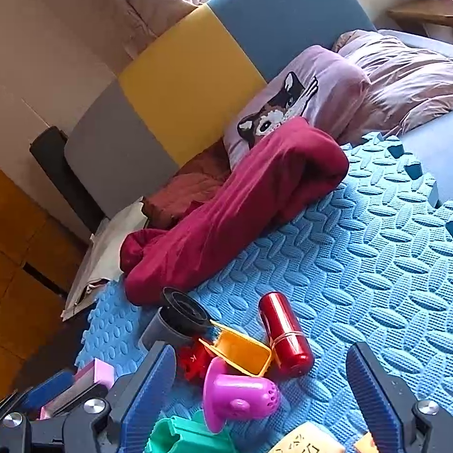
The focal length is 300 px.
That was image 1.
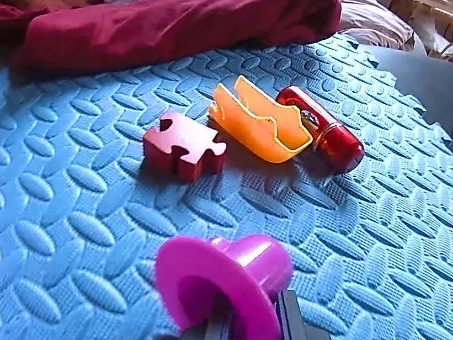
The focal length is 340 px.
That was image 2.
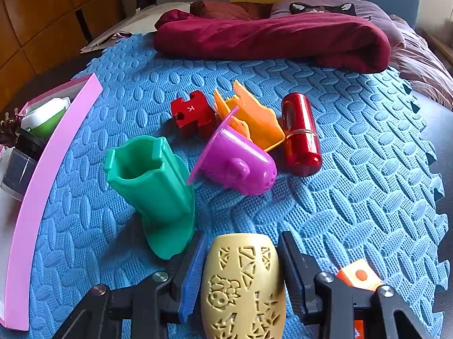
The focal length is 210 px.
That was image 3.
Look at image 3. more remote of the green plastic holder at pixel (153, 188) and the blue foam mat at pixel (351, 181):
the blue foam mat
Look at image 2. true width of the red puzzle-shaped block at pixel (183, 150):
4.9 cm
